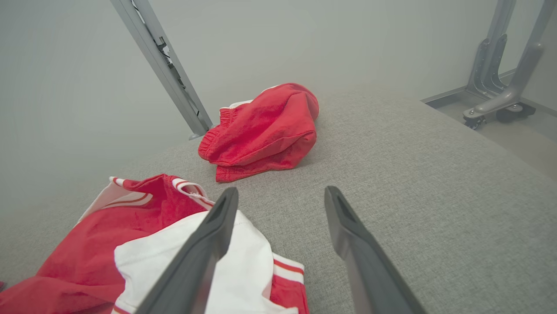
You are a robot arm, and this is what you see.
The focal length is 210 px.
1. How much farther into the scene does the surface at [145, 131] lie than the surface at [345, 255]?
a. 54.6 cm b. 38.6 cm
a
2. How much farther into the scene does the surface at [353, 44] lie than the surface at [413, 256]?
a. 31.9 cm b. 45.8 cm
b
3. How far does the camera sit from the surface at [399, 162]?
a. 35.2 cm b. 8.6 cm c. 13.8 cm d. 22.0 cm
d
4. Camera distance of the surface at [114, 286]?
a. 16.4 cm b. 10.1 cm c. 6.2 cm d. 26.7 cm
a
